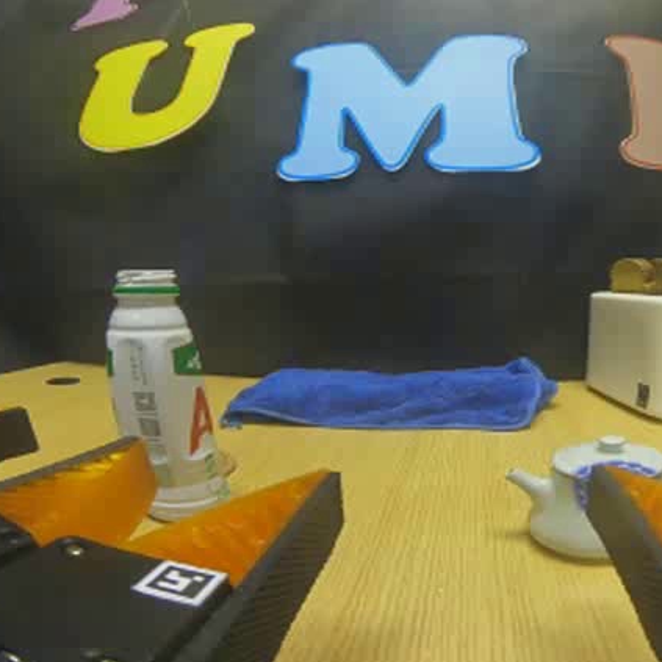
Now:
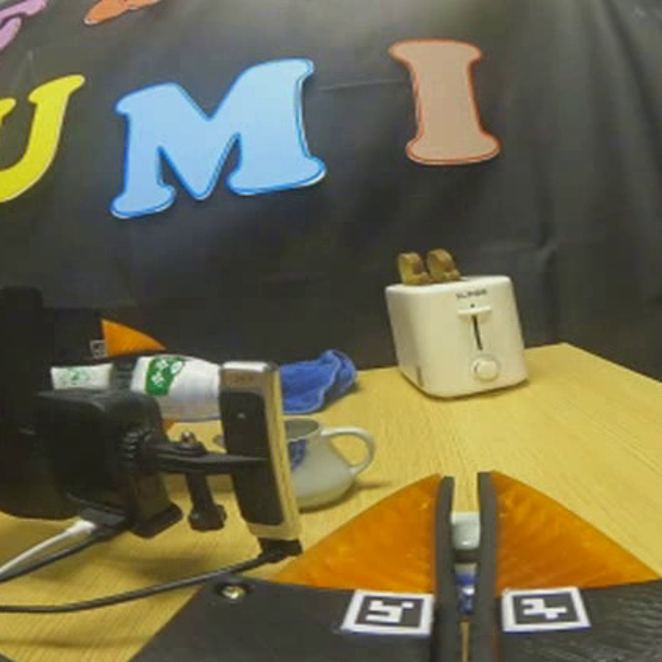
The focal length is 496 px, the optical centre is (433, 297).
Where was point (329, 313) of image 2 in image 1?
[515, 315]
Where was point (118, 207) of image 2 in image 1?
[286, 168]
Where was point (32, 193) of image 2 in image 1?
[179, 141]
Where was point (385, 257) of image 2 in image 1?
[589, 260]
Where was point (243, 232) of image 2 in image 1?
[430, 213]
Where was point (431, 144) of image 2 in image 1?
[644, 146]
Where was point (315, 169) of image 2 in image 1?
[529, 154]
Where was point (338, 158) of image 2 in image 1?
[552, 147]
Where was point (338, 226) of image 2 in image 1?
[539, 220]
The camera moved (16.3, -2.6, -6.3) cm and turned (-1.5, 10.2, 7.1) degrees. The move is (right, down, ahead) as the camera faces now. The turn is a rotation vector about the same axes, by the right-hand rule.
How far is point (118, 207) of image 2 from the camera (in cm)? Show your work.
In image 1: (286, 168)
Lens distortion: too large to triangulate
Depth by eye ≈ 69.1 cm
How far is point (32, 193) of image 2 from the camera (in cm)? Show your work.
In image 1: (179, 141)
Lens distortion: too large to triangulate
Depth by eye ≈ 66.4 cm
